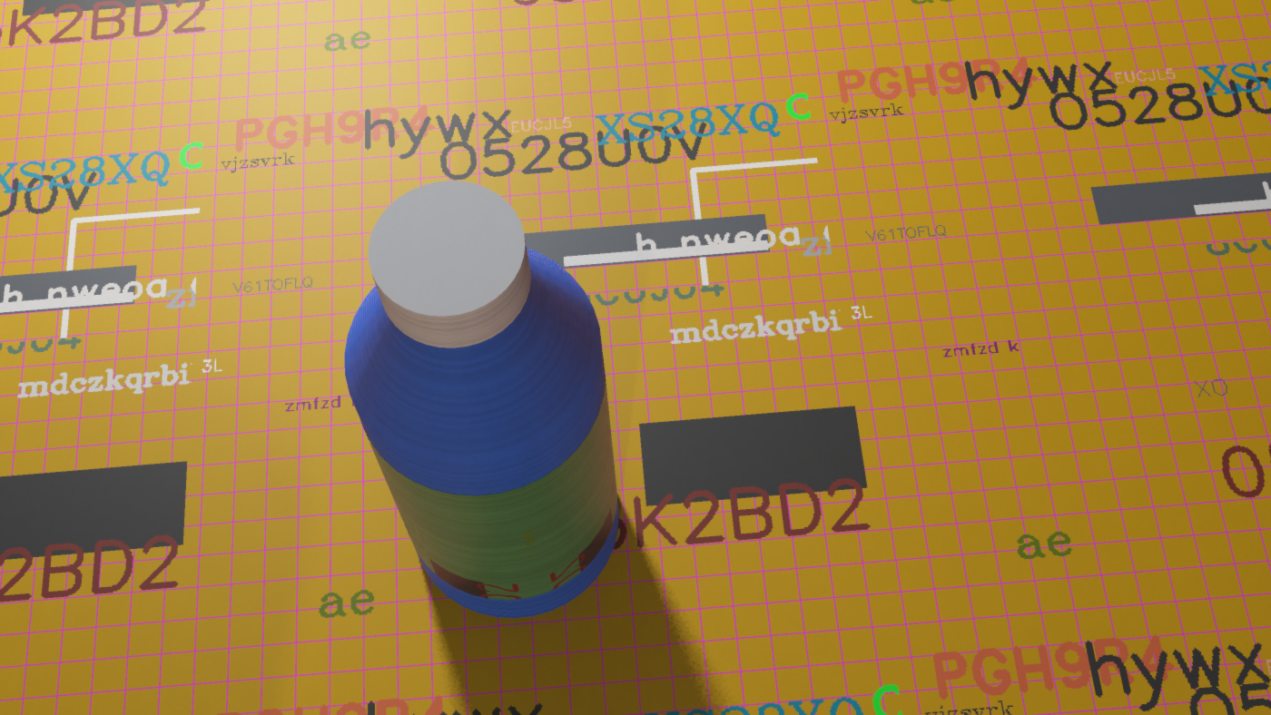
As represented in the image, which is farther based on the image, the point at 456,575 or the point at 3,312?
the point at 3,312

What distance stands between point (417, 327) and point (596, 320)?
52 mm

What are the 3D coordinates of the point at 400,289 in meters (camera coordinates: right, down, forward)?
(-0.044, -0.013, 0.310)

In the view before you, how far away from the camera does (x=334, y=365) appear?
0.46 m

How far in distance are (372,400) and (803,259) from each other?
173 mm

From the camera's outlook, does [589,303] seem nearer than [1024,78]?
Yes

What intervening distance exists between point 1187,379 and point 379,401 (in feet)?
0.77

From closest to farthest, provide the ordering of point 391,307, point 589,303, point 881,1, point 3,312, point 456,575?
point 391,307
point 589,303
point 456,575
point 3,312
point 881,1

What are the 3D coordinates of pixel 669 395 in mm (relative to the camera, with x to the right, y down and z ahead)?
(9, 10, 457)

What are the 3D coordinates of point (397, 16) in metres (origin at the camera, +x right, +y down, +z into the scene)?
(-0.075, -0.107, 0.519)

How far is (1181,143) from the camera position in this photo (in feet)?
1.60

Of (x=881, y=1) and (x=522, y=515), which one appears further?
(x=881, y=1)

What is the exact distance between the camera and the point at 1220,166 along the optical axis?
1.592 ft

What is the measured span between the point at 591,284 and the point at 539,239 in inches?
0.85

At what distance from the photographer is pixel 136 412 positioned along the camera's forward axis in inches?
18.06

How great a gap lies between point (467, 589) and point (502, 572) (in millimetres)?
21

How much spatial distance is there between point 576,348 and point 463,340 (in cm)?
3.4

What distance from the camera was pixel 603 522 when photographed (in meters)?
0.41

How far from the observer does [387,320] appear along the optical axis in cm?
32.9

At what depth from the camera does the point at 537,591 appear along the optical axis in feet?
1.36

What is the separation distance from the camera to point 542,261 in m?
0.35

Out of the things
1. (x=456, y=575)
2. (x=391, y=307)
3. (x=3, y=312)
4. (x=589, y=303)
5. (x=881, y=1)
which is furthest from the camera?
(x=881, y=1)

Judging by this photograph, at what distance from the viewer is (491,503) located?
357 millimetres
